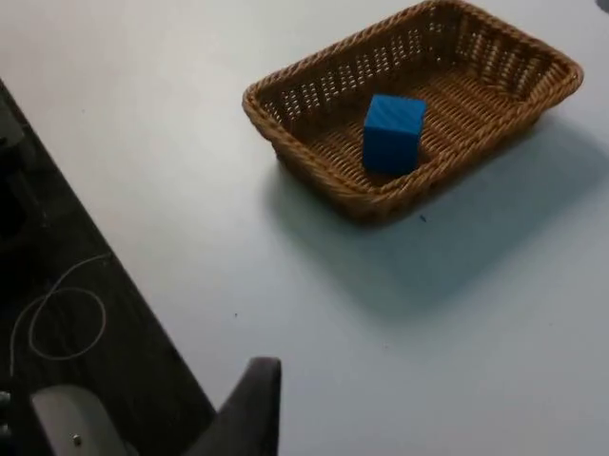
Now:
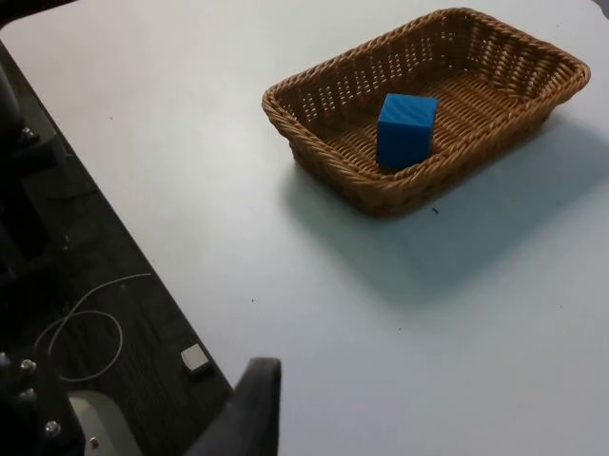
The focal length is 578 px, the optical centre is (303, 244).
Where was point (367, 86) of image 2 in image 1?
[353, 82]
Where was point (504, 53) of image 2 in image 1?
[495, 49]
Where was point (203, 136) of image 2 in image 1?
[183, 132]
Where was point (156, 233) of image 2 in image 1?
[135, 240]
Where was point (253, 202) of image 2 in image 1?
[235, 207]
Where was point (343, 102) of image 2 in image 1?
[327, 98]
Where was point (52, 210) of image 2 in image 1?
[30, 182]
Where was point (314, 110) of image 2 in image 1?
[297, 108]
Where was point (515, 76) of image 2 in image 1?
[505, 73]
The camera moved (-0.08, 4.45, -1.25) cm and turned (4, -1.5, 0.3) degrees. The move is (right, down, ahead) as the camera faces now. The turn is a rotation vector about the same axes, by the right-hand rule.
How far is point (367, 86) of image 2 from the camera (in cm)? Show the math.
Match in image 1: (353, 82)
Lens distortion: small
With the camera's turn undone = (353, 82) rotated by (-4, 1.5, -0.3) degrees = (367, 124)
Shift in y = 124 - 86 = 38 px
Pixels from centre = 124 - 244 = -120 px
Depth = (focal length · move down - pixels from centre · move ahead) / shift = (578 · 4.45 - (-120) · (-1.25)) / 38 = (2572.1 - 150) / 38 = 2422.1 / 38 = 63.7 cm
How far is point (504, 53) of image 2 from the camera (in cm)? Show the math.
Match in image 1: (495, 49)
Lens distortion: small
With the camera's turn undone = (495, 49) rotated by (-4, 1.5, -0.3) degrees = (507, 90)
Shift in y = 90 - 53 = 37 px
Pixels from centre = 90 - 244 = -154 px
Depth = (focal length · move down - pixels from centre · move ahead) / shift = (578 · 4.45 - (-154) · (-1.25)) / 37 = (2572.1 - 192.5) / 37 = 2379.6 / 37 = 64.3 cm
